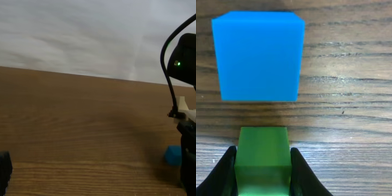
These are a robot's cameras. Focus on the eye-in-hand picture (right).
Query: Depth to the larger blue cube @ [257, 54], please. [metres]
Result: 0.054 metres
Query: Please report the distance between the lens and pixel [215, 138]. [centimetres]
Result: 10.1 centimetres
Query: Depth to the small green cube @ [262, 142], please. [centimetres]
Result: 9.0 centimetres
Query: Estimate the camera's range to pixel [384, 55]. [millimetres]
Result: 90 millimetres
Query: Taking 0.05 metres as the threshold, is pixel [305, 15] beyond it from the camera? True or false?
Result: true
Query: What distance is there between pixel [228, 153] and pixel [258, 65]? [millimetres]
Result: 52 millimetres
